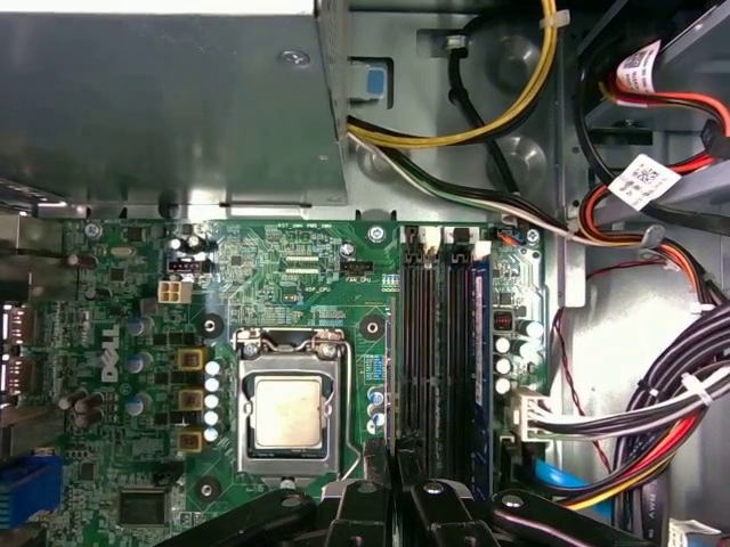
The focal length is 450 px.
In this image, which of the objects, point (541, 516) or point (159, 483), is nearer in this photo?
point (541, 516)

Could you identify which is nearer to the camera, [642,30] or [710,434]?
[642,30]

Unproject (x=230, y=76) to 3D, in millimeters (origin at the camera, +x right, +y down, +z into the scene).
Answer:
(-27, -41, 91)

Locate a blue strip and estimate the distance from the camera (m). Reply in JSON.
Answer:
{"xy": [480, 341], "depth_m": 0.188}

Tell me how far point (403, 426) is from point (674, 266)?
0.154 metres

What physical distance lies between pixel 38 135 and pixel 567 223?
19.8 centimetres

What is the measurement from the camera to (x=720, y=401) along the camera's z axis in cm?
22.8

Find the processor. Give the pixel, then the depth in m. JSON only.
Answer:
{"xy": [284, 413], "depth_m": 0.202}

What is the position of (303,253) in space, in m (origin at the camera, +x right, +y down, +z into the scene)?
(-0.028, -0.012, 0.211)

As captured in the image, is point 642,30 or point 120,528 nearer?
point 642,30

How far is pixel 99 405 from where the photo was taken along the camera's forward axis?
207mm

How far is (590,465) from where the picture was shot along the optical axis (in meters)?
0.216

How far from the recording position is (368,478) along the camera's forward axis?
12.0 centimetres

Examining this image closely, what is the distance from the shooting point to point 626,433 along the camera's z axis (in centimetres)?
16.0

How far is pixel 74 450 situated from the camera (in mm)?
207

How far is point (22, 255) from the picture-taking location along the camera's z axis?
18.4 cm

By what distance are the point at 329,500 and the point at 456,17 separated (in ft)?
0.746

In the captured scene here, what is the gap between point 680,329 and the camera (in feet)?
0.745

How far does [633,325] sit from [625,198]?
10.1 centimetres
